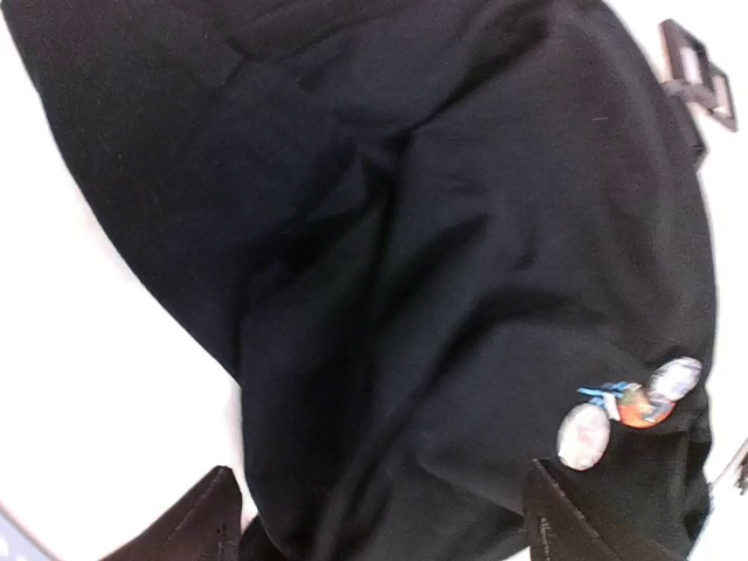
Operator: Do I correct left or right to get aligned with the black garment located at (418, 213)?
Robot: right
Operator: if the hand moves 200 millimetres straight ahead, does it still fall short of the black garment located at (418, 213)
(yes/no)
Robot: no
Operator: How far up or down in the gripper frame must the TCP shift to be aligned with the black garment located at (418, 213)? No need to be exact. Write numbers in words.
Robot: thirty-eight millimetres up
